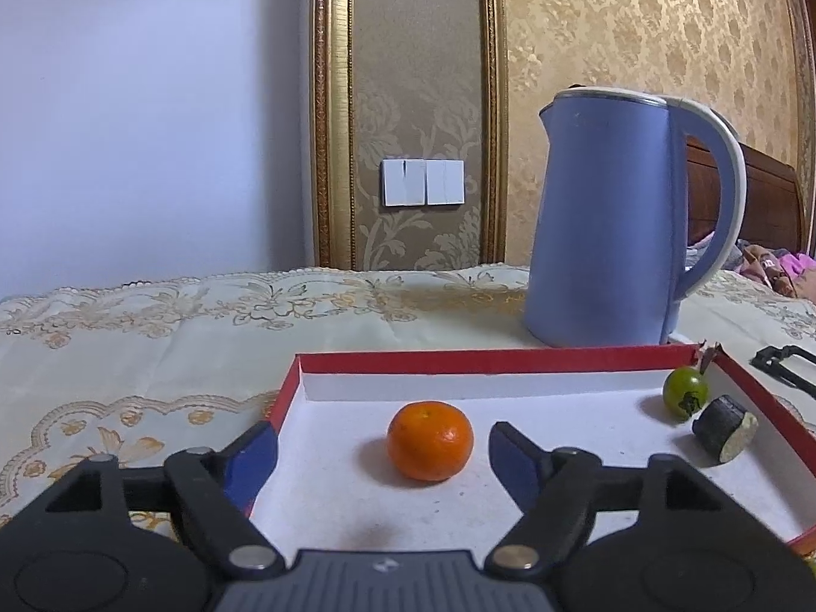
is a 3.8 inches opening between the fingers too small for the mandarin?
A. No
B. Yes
A.
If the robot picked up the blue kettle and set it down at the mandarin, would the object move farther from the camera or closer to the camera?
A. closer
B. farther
A.
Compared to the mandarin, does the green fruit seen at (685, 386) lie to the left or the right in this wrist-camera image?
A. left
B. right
B.
